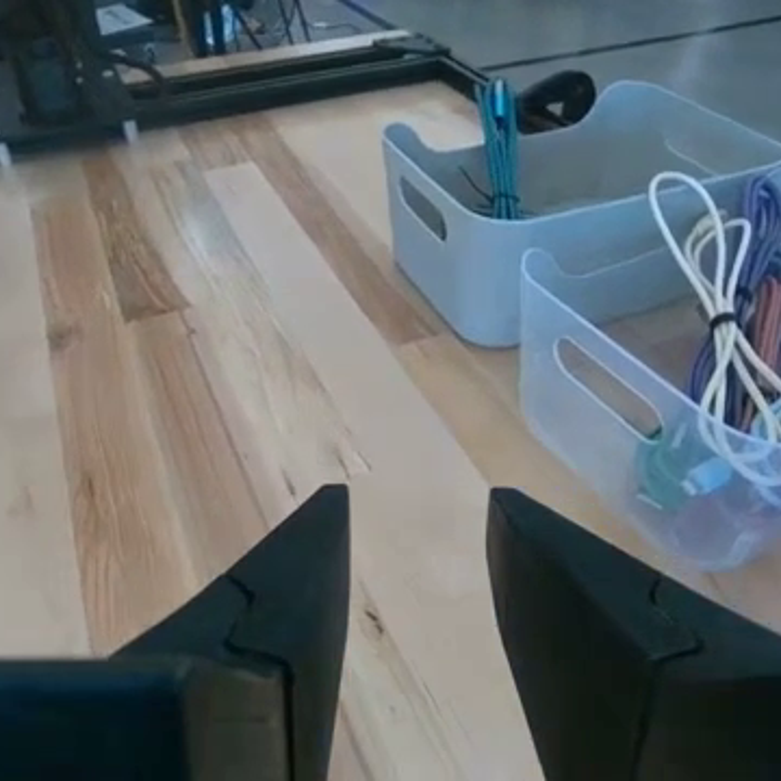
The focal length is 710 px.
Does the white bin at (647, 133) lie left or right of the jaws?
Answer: Right.
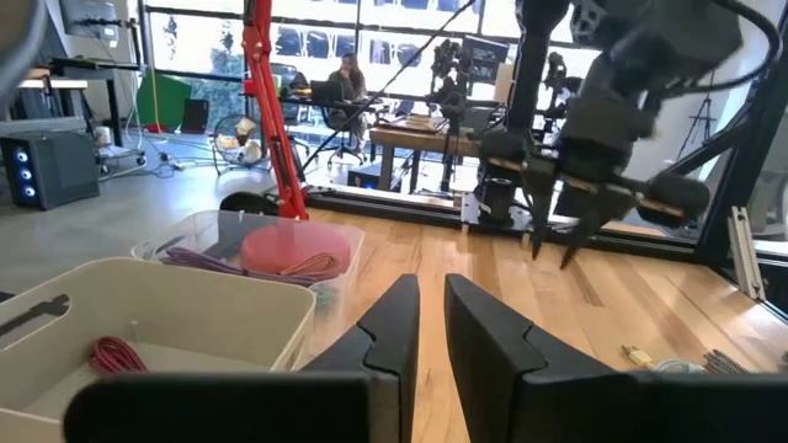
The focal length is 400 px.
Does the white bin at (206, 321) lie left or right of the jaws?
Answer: Left.
